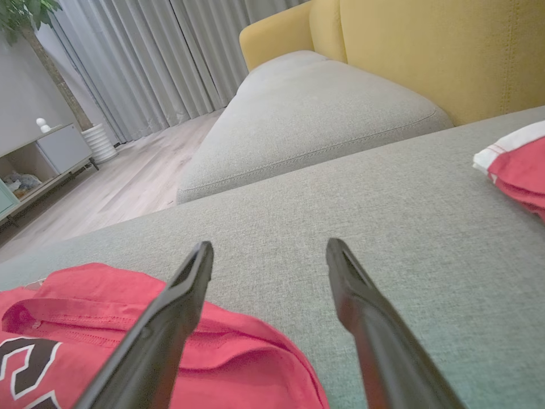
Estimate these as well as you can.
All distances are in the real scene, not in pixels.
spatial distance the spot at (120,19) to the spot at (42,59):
0.9 m
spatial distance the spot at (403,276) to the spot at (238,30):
3.6 m
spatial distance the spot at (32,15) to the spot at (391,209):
3.4 m
